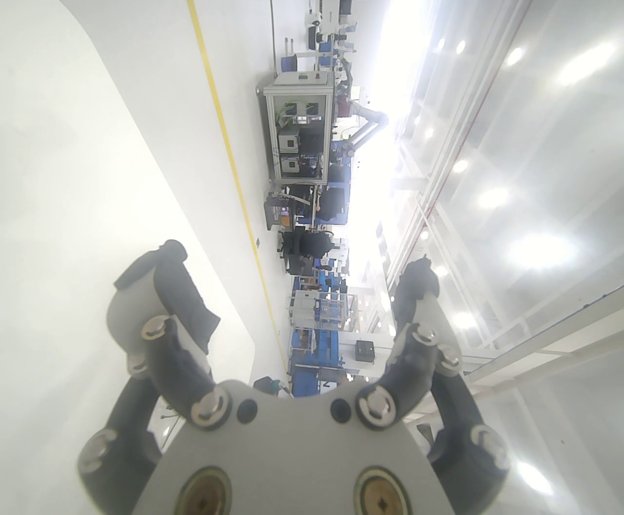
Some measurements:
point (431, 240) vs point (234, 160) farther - point (431, 240)
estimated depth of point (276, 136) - 2.92 m
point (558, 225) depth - 3.12 m
